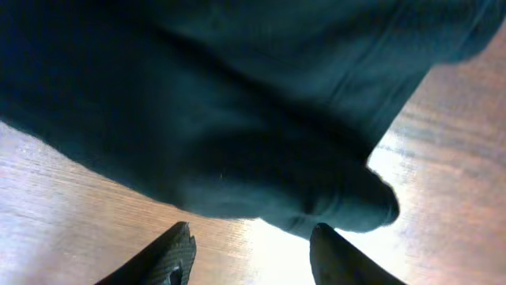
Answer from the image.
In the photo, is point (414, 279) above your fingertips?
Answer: No
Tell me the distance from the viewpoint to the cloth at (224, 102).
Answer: 0.116 m
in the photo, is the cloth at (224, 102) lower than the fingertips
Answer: No
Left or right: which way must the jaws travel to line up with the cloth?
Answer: Left
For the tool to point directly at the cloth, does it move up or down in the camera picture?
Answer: Up
